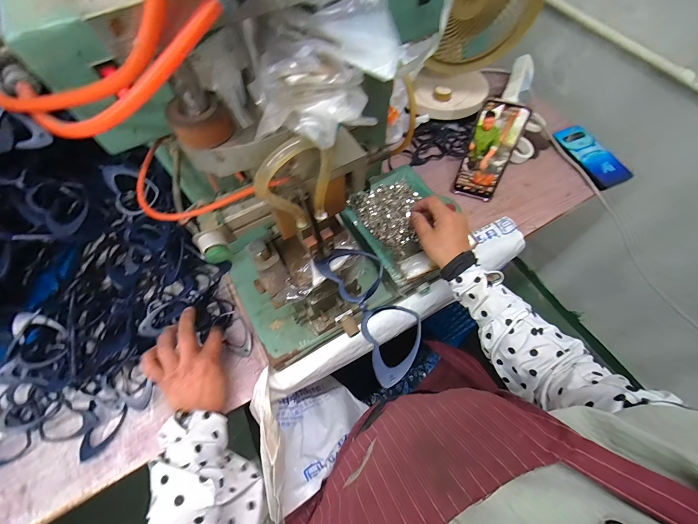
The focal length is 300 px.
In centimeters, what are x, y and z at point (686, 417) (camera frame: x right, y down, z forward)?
(24.1, 11.1, 21.5)

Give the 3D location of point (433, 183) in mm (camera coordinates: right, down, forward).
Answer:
(171, -160, 611)

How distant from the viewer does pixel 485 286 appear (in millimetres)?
387

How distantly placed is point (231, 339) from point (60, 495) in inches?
10.79

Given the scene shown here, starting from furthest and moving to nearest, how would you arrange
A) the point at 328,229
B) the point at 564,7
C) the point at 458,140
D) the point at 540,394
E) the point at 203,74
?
the point at 564,7, the point at 458,140, the point at 540,394, the point at 328,229, the point at 203,74

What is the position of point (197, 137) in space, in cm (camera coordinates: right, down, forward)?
(-9.0, -7.4, 18.0)

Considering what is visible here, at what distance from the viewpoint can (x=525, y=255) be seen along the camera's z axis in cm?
126.5

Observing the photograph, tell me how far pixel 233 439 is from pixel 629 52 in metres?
1.156

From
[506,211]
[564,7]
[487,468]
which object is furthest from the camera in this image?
[564,7]

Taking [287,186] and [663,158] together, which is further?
[663,158]

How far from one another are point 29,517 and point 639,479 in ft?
2.123

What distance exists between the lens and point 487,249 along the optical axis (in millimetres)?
556

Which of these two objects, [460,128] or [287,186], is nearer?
[287,186]

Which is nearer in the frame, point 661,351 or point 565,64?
point 565,64

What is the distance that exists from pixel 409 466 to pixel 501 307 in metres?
0.231

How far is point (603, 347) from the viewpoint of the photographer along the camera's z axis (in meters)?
1.173

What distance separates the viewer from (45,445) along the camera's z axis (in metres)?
0.415

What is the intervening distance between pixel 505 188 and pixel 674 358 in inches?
36.26

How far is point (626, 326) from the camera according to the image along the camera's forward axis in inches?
40.85

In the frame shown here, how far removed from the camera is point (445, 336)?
1096mm

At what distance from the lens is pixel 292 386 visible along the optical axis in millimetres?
454

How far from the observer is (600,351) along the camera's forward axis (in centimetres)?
118.8

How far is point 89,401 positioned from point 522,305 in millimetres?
614
